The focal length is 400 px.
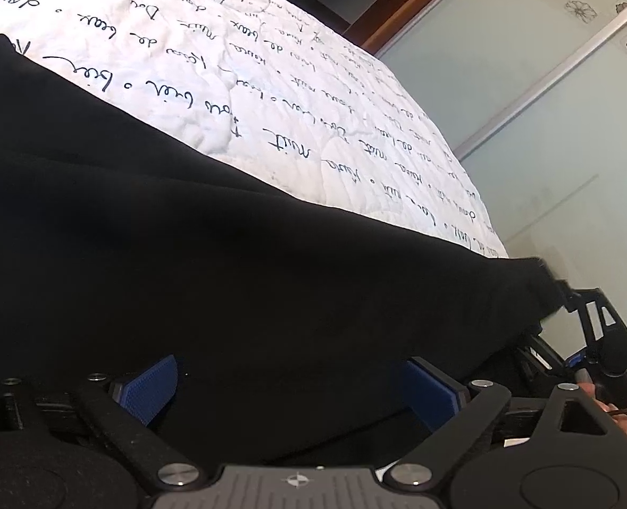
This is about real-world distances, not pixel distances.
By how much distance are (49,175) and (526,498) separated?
17.5cm

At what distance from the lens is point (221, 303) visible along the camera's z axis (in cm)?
16.4

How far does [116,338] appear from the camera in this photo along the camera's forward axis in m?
0.125

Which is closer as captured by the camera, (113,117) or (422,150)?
(113,117)

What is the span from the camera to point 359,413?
185 mm

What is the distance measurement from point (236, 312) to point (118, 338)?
0.055 m

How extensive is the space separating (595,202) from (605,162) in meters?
0.099

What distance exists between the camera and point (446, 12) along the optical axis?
4.061ft

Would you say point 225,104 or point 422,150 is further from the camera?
point 422,150

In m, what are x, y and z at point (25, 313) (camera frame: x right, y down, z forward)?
(-0.096, 0.019, 0.106)

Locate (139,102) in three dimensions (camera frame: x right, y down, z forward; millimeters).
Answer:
(-105, -94, 213)

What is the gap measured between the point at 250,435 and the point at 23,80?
0.190m

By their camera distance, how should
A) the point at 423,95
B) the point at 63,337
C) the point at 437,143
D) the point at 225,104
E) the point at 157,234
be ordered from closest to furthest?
the point at 63,337, the point at 157,234, the point at 225,104, the point at 437,143, the point at 423,95

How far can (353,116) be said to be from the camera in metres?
0.437

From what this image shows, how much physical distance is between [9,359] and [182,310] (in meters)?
0.071

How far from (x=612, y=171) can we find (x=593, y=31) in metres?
0.442

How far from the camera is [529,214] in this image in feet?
2.644

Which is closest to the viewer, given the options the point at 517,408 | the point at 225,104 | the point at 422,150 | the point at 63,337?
the point at 517,408

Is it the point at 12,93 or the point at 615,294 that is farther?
the point at 615,294

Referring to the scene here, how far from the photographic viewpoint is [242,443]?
0.137 metres

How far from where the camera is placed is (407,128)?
56.3cm

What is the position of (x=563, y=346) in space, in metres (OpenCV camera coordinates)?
(0.503, 0.179, 0.662)

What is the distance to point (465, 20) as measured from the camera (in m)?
1.145
